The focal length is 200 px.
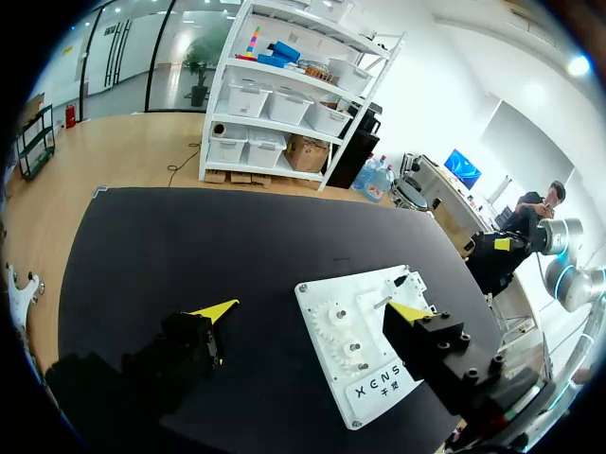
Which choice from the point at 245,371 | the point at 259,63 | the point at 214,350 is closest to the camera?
the point at 214,350

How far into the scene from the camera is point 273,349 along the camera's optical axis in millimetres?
222

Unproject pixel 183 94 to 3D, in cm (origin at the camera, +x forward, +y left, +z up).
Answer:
(157.2, 153.2, 163.3)

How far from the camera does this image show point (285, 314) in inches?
10.40

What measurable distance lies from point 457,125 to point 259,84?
2924 mm

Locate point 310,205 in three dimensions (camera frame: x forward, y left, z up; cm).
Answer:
(46.3, 0.5, 5.9)

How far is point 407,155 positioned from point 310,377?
6.368 ft

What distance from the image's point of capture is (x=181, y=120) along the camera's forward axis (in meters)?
1.675

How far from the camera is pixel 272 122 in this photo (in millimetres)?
1176

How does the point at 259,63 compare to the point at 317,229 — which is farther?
the point at 259,63

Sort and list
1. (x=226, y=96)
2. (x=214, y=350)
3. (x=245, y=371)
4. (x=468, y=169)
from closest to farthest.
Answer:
(x=214, y=350) → (x=245, y=371) → (x=226, y=96) → (x=468, y=169)

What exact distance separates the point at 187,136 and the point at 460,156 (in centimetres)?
362.1

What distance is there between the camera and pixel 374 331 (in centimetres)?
28.8

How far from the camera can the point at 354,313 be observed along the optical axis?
305mm

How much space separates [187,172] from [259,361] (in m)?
1.505

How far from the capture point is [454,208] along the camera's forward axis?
2.173 metres

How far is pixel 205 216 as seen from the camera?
31.4 centimetres

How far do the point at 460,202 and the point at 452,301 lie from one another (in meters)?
2.280

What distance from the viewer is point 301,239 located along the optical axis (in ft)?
1.236

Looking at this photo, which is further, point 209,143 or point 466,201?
point 466,201

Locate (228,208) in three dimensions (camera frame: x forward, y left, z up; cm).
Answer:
(35.0, 15.6, 4.2)

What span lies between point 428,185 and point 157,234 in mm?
3053
